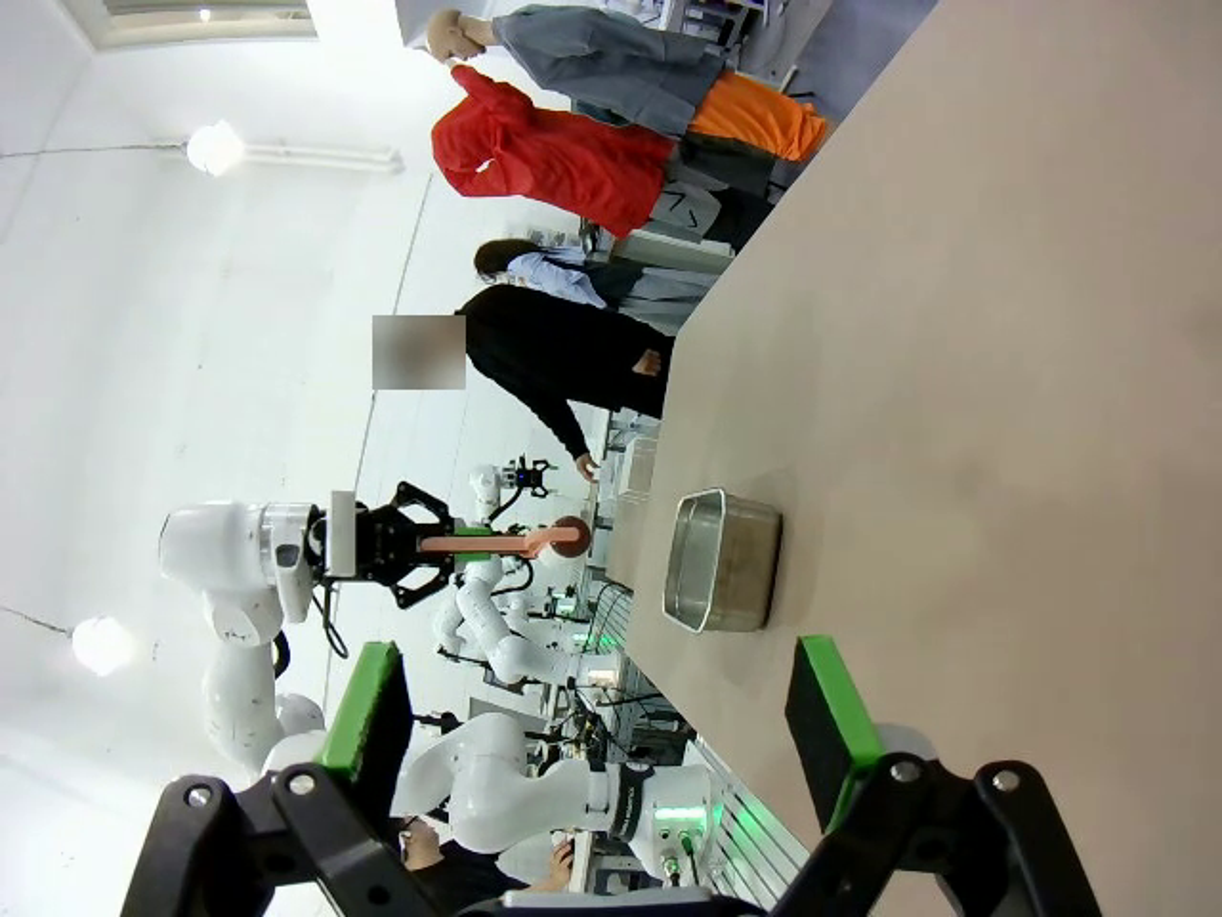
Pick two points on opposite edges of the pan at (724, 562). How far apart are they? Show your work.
True span ≈ 11.4 cm
Opposite edges: (712, 631), (733, 495)
Apparent span = sqrt((733 - 712)^2 + (631 - 495)^2) = 138 px
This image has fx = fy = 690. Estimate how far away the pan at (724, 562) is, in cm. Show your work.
Distance = focal length * true span / apparent span = 690 * 11.4 / 138 = 57.0 cm
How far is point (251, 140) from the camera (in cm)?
401.9
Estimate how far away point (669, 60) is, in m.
1.826
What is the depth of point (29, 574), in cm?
336.6
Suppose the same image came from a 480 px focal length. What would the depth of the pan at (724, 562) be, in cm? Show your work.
Distance = focal length * true span / apparent span = 480 * 11.4 / 138 = 39.7 cm
